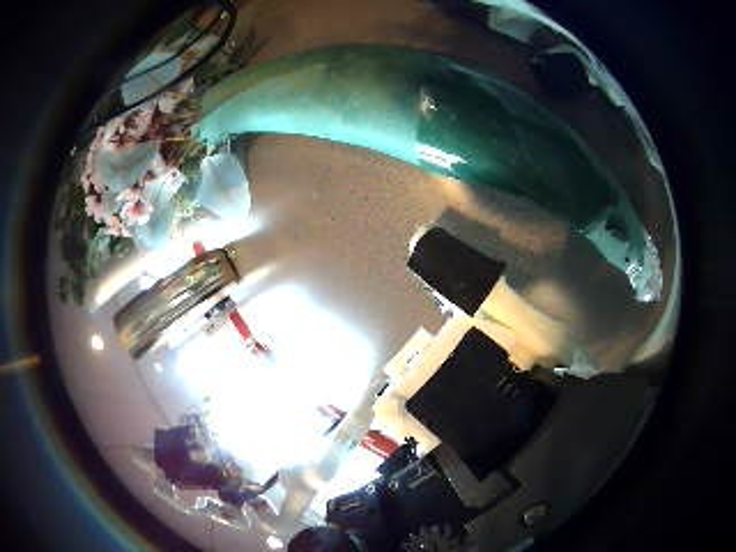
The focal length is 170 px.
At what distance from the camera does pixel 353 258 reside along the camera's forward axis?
103 mm

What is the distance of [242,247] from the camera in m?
0.212

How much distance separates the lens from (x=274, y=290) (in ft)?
0.689

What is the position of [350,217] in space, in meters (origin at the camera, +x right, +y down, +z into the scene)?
(-0.006, -0.029, 0.089)

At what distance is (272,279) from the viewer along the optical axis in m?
0.198

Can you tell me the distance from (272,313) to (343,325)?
0.615 ft

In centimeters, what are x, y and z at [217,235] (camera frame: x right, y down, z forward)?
(-28.9, -7.2, 27.8)

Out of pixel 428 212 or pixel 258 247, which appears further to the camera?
pixel 258 247

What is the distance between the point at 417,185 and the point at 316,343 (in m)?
0.216

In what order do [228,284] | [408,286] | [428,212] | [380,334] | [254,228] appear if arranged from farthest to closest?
[228,284] → [254,228] → [380,334] → [408,286] → [428,212]

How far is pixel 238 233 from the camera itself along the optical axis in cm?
20.1

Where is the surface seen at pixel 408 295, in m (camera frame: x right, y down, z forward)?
(0.025, 0.013, 0.092)

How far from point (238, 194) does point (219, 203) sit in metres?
0.020

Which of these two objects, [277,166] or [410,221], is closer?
[410,221]

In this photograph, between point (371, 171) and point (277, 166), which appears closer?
point (371, 171)

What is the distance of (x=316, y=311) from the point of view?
16.7 cm

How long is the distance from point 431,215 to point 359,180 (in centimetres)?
3.6

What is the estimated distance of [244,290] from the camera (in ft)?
1.070

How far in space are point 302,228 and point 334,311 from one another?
0.073m

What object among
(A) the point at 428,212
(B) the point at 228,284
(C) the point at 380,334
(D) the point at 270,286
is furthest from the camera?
(B) the point at 228,284

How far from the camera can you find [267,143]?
9.5 cm

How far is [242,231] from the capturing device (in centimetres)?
18.8

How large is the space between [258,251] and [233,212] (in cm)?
5.7
